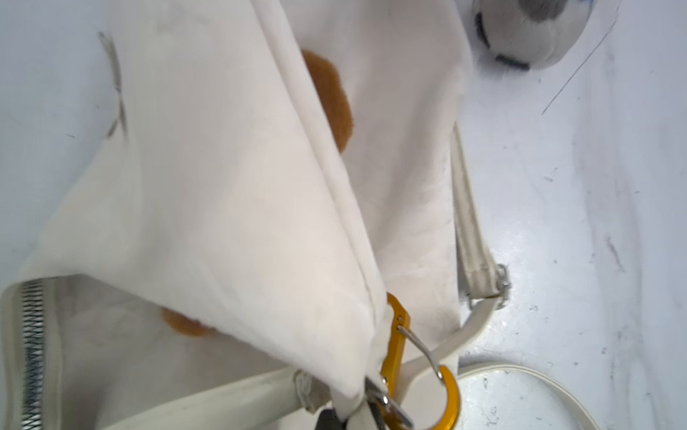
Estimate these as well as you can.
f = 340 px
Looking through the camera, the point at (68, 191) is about 6.6 in away.
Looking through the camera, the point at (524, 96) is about 8.0 in away.
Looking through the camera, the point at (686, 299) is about 7.7 in away.
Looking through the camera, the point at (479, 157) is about 7.7 in away.
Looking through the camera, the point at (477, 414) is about 6.8 in away.
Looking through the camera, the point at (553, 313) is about 7.3 in away.
